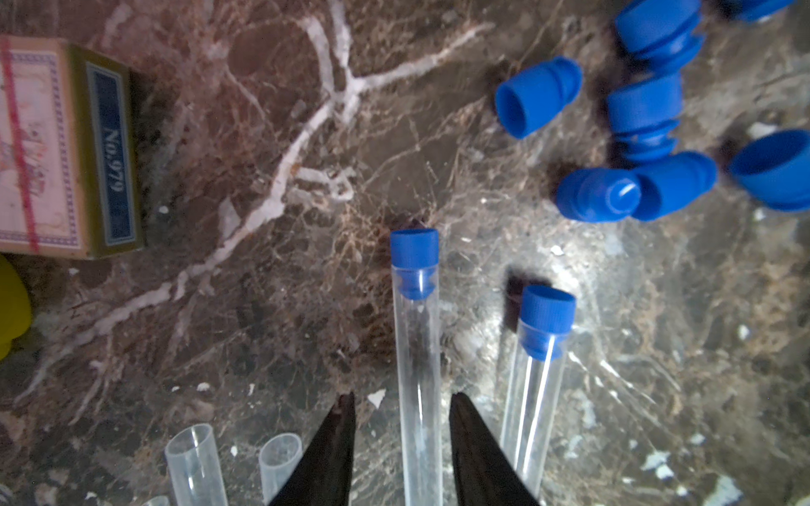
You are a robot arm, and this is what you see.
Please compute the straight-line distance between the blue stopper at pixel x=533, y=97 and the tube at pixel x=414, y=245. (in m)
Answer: 0.049 m
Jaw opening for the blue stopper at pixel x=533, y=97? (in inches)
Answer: Close to 0.6 in.
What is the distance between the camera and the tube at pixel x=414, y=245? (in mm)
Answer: Looks like 85 mm.
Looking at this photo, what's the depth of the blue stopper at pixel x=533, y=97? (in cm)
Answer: 7.6 cm, roughly.
